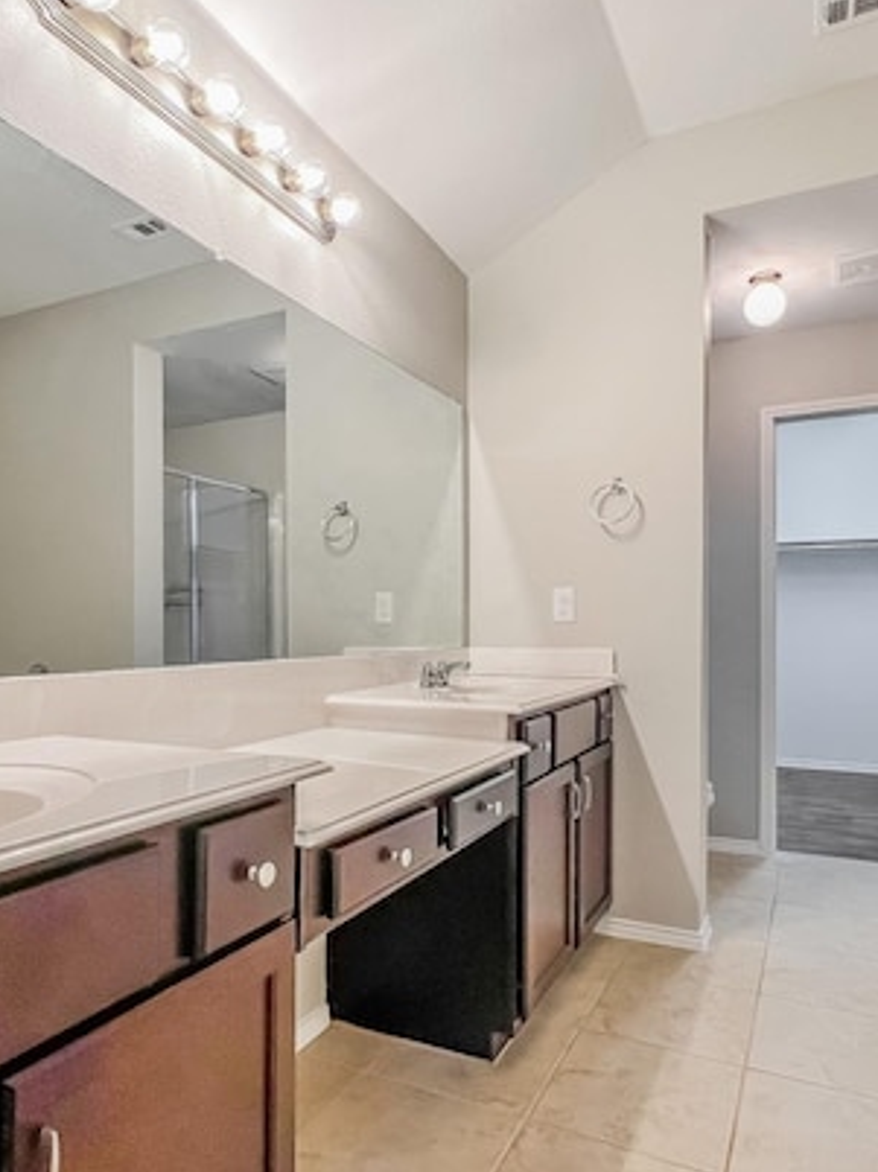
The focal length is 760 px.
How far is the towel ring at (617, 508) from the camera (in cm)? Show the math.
Endpoints: (617, 476), (617, 540)
Actual size ~ 21.0 cm
Size in the image = 540 - 476 = 64 px
Distance = focal length * actual size / size in the image = 760 * 21.0 / 64 = 249.4 cm
